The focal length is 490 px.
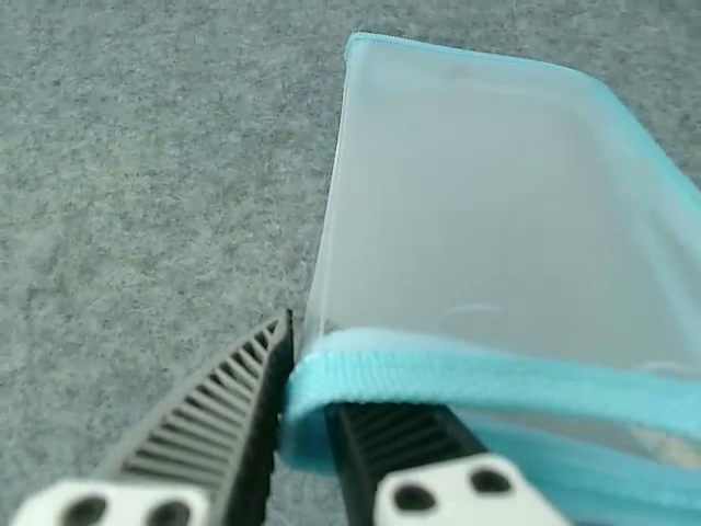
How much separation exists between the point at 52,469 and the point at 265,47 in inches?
8.66

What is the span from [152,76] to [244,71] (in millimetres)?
49

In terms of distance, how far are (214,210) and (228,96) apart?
6.8 centimetres

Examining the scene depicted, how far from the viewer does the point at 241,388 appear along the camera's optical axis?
3.45 inches

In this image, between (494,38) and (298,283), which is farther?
(494,38)

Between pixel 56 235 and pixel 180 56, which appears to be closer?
pixel 56 235

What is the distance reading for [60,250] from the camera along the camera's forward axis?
0.711 feet

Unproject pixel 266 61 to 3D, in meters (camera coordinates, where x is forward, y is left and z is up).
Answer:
(0.263, 0.044, 0.108)

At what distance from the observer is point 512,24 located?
264 millimetres

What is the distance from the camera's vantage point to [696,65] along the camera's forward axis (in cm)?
24.2

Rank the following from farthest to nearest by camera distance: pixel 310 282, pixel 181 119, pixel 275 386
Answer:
pixel 181 119 > pixel 310 282 > pixel 275 386

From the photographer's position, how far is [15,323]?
0.203 m

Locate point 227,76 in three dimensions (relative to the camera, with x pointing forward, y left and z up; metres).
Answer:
(0.259, 0.064, 0.099)

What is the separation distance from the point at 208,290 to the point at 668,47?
0.254 m

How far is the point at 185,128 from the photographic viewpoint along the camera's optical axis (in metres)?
0.245

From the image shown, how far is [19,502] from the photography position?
17.3cm

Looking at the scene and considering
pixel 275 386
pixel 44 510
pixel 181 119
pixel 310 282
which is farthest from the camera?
pixel 181 119

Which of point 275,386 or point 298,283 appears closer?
point 275,386

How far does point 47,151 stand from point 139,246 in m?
0.076

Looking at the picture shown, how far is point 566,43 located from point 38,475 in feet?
0.999

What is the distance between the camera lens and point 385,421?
81 millimetres

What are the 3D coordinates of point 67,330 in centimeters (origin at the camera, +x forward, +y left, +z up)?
(20.1, 11.4, -2.6)

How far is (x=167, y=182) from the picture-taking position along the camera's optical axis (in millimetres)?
231
